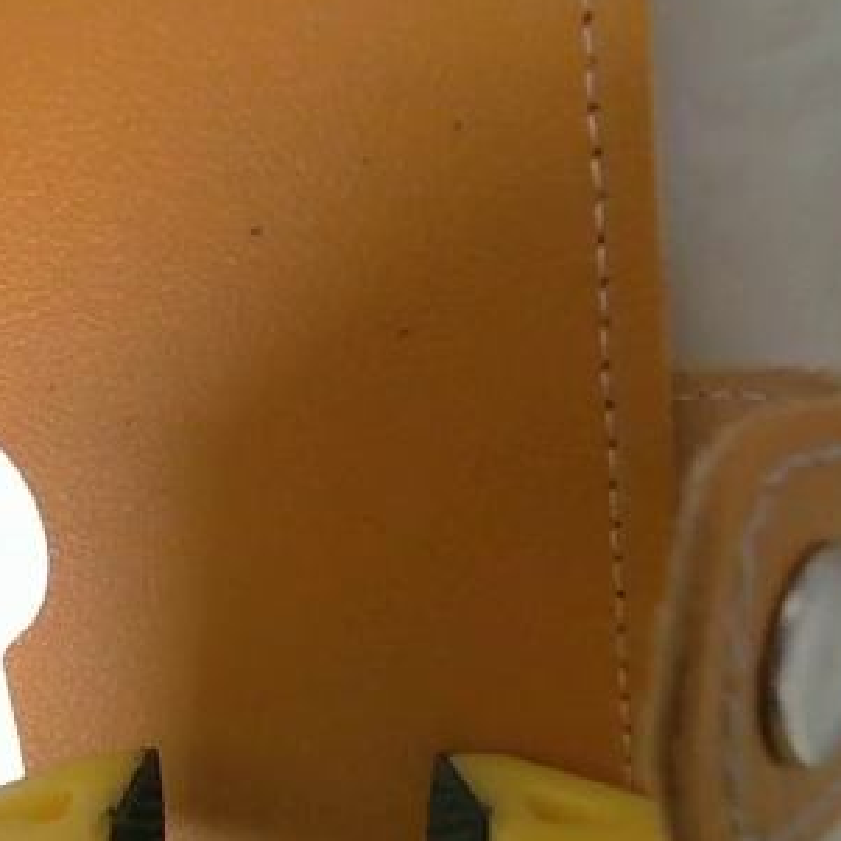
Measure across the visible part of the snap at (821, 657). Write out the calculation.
Actual span ≈ 1.5 cm
Edges: (811, 764), (832, 547)
Apparent span = √((832 - 811)² + (764 - 547)²) = 218 px
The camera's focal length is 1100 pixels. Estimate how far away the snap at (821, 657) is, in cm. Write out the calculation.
Distance from the camera = focal length · actual span / apparent span = 1100 · 1.5 / 218 = 7.6 cm
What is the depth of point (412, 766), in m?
0.088
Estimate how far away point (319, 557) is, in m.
0.087
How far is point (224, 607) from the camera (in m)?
0.090
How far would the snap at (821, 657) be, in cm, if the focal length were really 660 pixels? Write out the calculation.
Distance from the camera = focal length · actual span / apparent span = 660 · 1.5 / 218 = 4.5 cm
